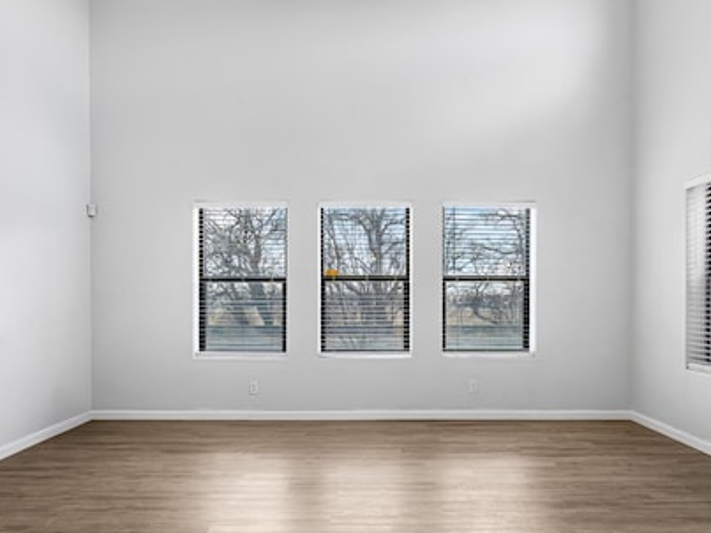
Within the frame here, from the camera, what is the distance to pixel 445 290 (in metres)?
5.71

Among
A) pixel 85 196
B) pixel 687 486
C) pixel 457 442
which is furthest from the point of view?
pixel 85 196

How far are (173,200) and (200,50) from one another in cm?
141

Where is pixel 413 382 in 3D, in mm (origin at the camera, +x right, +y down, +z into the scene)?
(546, 1082, 5596)

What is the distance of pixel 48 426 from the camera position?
16.2 ft

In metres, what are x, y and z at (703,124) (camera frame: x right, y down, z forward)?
(2.64, -1.08, 4.63)

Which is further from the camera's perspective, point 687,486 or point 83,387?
point 83,387

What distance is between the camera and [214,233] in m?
5.82

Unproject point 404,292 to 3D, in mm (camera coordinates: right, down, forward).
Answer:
(472, 247, 5744)

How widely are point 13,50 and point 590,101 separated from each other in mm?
4844

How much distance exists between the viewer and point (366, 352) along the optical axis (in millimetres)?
5700

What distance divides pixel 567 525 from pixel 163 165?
456 cm

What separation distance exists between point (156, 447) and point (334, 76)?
3.60 meters

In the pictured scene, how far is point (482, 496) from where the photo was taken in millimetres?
3391

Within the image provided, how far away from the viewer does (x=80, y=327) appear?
5467 millimetres

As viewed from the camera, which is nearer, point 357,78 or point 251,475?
point 251,475

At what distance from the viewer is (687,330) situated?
15.6 ft

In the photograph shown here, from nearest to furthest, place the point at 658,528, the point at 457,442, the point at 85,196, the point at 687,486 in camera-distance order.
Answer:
the point at 658,528
the point at 687,486
the point at 457,442
the point at 85,196

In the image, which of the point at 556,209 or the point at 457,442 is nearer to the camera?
the point at 457,442

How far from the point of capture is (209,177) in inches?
225

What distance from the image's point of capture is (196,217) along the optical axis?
576 cm

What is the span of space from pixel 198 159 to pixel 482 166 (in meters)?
2.65

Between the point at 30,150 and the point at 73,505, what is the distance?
9.36 feet
